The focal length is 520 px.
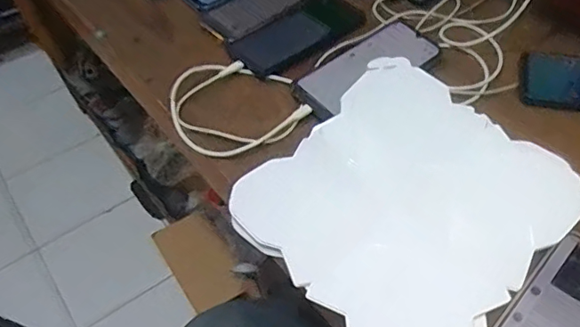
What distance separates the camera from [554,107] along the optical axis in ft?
1.800

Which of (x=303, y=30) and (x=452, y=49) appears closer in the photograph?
(x=452, y=49)

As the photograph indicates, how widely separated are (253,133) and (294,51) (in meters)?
0.127

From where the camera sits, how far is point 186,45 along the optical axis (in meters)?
0.680

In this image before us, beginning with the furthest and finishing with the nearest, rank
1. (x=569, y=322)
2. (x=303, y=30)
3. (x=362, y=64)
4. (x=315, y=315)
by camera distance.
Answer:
1. (x=303, y=30)
2. (x=362, y=64)
3. (x=315, y=315)
4. (x=569, y=322)

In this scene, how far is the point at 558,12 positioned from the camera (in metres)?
0.627

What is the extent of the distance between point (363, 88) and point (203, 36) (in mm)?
238

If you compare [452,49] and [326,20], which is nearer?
[452,49]

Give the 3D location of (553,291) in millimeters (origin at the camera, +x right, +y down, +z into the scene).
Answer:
(219, 107, 404)

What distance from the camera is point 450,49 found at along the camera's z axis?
1.981ft

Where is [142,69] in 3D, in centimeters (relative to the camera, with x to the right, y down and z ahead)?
(-19.8, -12.7, 76.0)

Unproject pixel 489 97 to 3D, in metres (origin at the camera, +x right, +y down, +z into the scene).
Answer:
(0.221, -0.074, 0.558)

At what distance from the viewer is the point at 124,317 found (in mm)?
1321

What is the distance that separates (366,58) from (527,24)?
0.225 metres

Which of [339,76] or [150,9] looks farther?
[150,9]

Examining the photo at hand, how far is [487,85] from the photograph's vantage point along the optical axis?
57.0cm

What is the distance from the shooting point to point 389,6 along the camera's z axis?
0.679 metres

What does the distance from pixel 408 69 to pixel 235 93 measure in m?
0.204

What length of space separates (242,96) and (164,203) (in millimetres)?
913

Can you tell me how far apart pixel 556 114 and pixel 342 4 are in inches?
12.07

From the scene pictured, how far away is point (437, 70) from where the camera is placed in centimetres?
57.5

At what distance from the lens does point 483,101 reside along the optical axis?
21.76 inches

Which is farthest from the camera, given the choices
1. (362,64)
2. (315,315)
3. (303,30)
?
(303,30)
